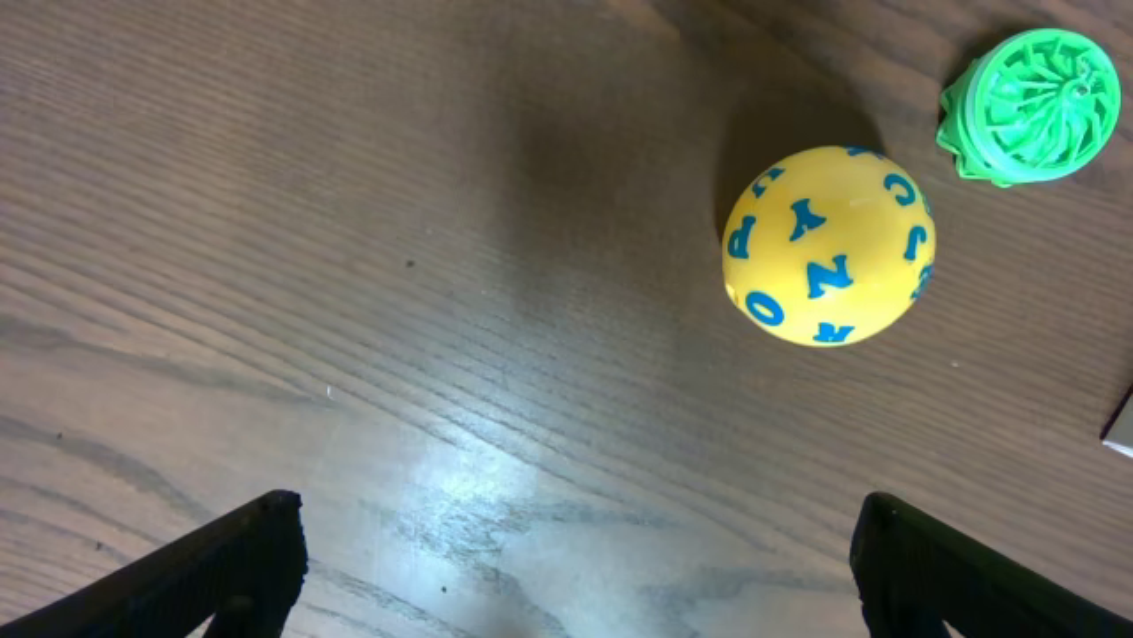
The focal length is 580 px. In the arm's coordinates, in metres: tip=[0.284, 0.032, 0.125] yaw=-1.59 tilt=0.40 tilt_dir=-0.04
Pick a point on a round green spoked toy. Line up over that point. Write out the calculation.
Round green spoked toy: pixel (1032, 103)
Spot straight below the gripper: (565, 383)
Offset right in the image ≈ 0.164 m
Offset up in the image ≈ 0.104 m
Image right, in the arm's axes = (cos(yaw), sin(yaw)) = (cos(-1.59), sin(-1.59)) = (-0.019, -1.000)
Image up, in the arm's axes = (-sin(yaw), cos(yaw)) = (1.000, -0.019)
Move = offset right × image right + offset up × image up = 0.164 × (-0.019, -1.000) + 0.104 × (1.000, -0.019) = (0.101, -0.166) m
Goal = tip + move = (0.284, 0.032) + (0.101, -0.166) = (0.385, -0.134) m
Distance to move = √(0.101² + (-0.166)²) = 0.194 m
Lined up to begin with (within 0.02 m)? 0.194 ≥ 0.02, so no
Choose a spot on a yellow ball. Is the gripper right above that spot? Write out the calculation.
Yellow ball: pixel (827, 231)
Spot straight below the gripper: (565, 383)
Offset right in the image ≈ 0.076 m
Offset up in the image ≈ 0.055 m
Image right, in the arm's axes = (cos(yaw), sin(yaw)) = (cos(-1.59), sin(-1.59)) = (-0.019, -1.000)
Image up, in the arm's axes = (-sin(yaw), cos(yaw)) = (1.000, -0.019)
Move = offset right × image right + offset up × image up = 0.076 × (-0.019, -1.000) + 0.055 × (1.000, -0.019) = (0.054, -0.077) m
Goal = tip + move = (0.284, 0.032) + (0.054, -0.077) = (0.338, -0.045) m
Distance to move = √(0.054² + (-0.077)²) = 0.094 m
Lined up (within 0.02 m)? 0.094 ≥ 0.02, so no
